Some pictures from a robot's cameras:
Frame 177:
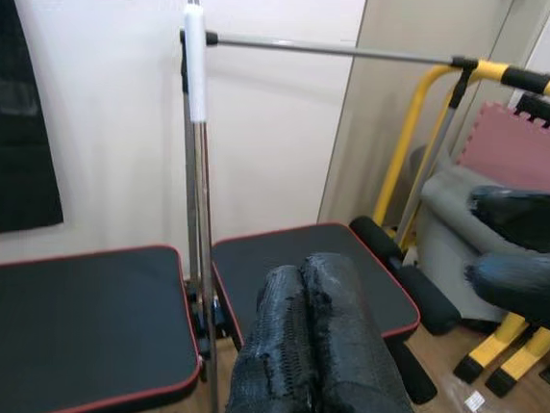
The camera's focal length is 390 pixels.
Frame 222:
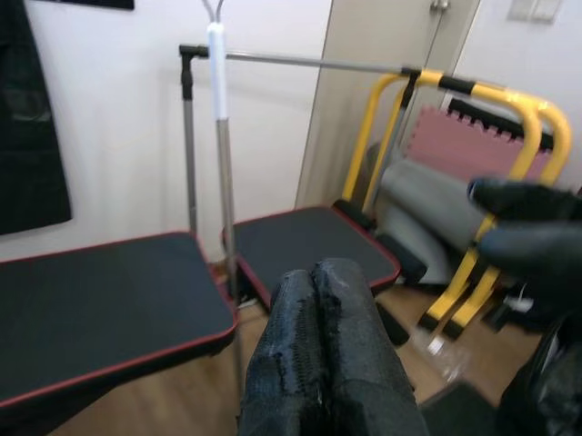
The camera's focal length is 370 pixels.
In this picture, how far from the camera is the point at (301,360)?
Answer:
6 cm
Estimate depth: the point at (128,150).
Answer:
85 cm
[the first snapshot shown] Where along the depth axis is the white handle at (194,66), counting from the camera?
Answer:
49 cm
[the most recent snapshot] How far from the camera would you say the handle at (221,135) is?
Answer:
60 cm
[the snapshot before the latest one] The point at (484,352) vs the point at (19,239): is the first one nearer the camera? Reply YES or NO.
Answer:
NO
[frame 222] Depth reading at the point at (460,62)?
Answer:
132 cm
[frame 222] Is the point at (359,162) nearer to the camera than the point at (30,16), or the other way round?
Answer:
the point at (30,16)
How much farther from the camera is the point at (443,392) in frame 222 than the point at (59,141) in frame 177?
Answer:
19 cm
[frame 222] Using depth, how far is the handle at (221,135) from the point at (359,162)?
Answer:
75 cm
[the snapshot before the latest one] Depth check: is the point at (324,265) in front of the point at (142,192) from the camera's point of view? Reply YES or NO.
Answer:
YES
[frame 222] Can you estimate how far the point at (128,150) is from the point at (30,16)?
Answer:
30 cm
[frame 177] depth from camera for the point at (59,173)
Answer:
80 cm
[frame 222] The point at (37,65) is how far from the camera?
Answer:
65 cm
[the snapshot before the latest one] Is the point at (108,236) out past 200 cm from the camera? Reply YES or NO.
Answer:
NO
